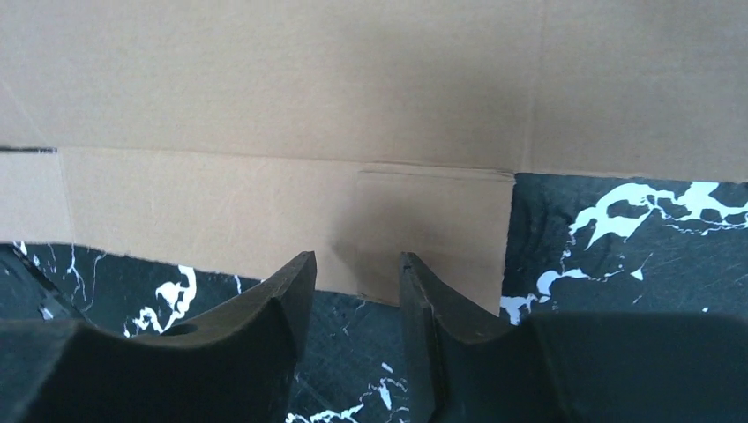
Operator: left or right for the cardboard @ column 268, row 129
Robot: left
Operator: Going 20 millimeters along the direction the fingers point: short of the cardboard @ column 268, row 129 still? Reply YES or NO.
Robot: YES
